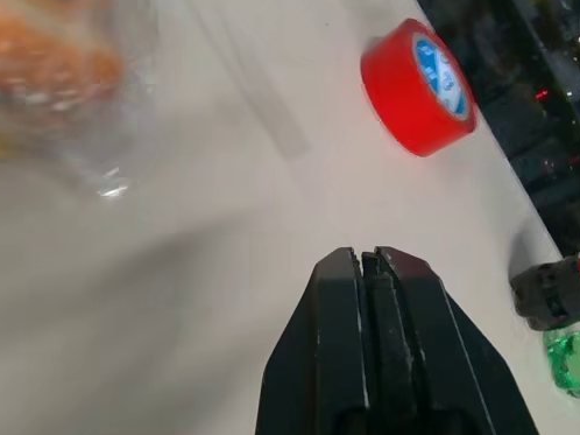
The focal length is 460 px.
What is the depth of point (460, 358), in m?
0.064
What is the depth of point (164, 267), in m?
0.160
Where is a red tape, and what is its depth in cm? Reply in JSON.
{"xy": [417, 86], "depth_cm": 35.5}
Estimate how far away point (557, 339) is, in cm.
42.6
